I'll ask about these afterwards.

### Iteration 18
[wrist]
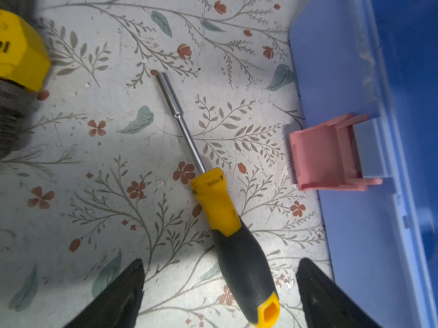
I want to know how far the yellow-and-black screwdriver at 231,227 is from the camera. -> Roughly 12.5 cm.
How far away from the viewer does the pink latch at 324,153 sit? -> Its depth is about 14.1 cm.

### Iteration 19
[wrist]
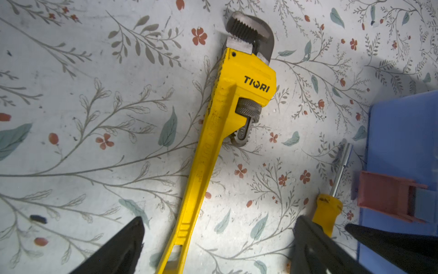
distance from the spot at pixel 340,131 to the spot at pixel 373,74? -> I get 11.4 cm.
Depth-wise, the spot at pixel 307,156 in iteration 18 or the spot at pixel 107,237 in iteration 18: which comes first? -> The spot at pixel 107,237 in iteration 18 is closer.

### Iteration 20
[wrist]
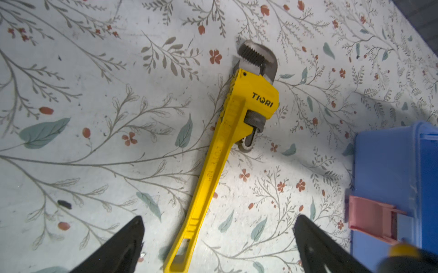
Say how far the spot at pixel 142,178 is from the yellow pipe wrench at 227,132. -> The distance is about 9.5 cm.
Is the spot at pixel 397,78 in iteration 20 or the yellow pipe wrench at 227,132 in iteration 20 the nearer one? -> Going with the yellow pipe wrench at 227,132 in iteration 20.
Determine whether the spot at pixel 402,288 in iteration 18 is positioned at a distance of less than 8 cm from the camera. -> Nope.
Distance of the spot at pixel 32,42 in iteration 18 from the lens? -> 11.2 cm, roughly.
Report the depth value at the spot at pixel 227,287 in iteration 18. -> That's 14.5 cm.
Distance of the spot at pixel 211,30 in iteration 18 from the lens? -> Maybe 16.0 cm.
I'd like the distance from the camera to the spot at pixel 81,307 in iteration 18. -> Roughly 12.2 cm.
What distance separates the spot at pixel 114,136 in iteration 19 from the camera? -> I'd say 13.0 cm.
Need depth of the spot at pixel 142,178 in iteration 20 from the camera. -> The camera is 14.6 cm from the spot at pixel 142,178 in iteration 20.
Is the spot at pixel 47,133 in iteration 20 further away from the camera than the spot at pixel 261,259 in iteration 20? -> Nope.
